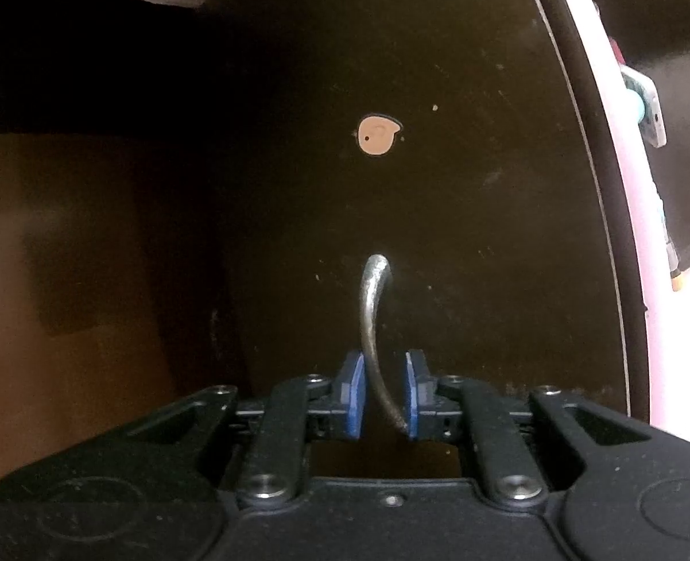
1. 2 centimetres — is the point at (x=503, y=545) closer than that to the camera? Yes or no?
No
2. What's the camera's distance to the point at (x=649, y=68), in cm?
Approximately 41.1 centimetres
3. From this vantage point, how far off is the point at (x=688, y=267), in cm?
Approximately 44.9 centimetres
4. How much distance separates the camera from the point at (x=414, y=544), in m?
Approximately 0.046 metres
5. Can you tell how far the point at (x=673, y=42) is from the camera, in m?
Approximately 0.375 metres
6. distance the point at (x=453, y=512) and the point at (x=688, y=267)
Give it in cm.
Approximately 60.6 centimetres
